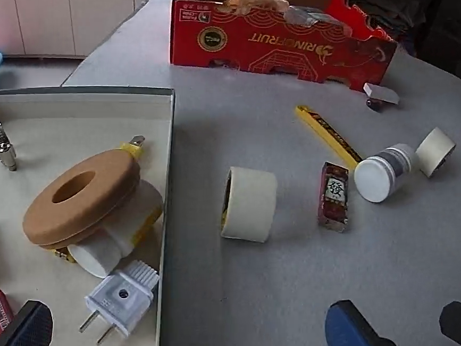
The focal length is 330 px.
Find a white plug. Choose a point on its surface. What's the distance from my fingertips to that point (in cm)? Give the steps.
Where the fingertips would meet: pixel (187, 295), depth ≈ 13.1 cm
White plug: pixel (119, 300), depth ≈ 17.8 cm
Forward = object depth − fingertip depth = 17.8 − 13.1 = 4.7 cm
Right of the fingertips ≈ -3.9 cm
Down from the fingertips ≈ 1.6 cm
Straight-line distance = √(forward² + right² + down²) = √(4.7² + (-3.9)² + 1.6²) = 6.3 cm
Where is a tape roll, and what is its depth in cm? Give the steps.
Pixel: (248, 204)
Opposite edges: (244, 240), (254, 169)
Span in the image = √((254 − 244)² + (240 − 169)²) = 72 px
Physical span ≈ 4.6 cm
Depth = focal length × physical span / span in the image = 330 × 4.6 / 72 = 21.1 cm
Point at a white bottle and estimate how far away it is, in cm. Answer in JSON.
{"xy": [385, 172], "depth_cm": 23.6}
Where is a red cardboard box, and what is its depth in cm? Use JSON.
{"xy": [276, 39], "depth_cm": 34.1}
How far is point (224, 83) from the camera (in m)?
0.359
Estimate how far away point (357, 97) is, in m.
0.378
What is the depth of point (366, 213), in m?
0.256
